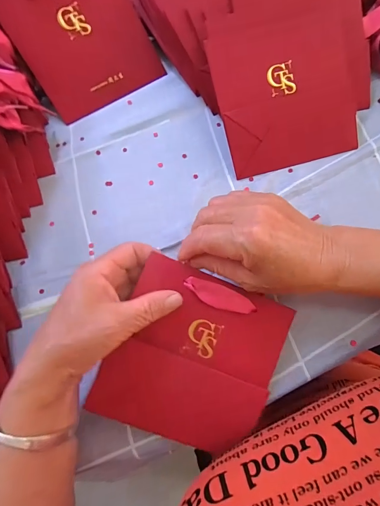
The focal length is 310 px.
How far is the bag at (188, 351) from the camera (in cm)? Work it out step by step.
Edges: (226, 283), (162, 437)
Real size ~ 14.0 cm
Size in pixels = sqrt((226 - 162)**2 + (437 - 283)**2) = 167 px
Depth = focal length * real size / size in pixels = 310 * 14.0 / 167 = 26.0 cm
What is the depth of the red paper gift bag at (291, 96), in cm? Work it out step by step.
Edges: (268, 24), (300, 164)
Real size ~ 15.1 cm
Size in pixels = sqrt((300 - 268)**2 + (164 - 24)**2) = 144 px
Depth = focal length * real size / size in pixels = 310 * 15.1 / 144 = 32.5 cm
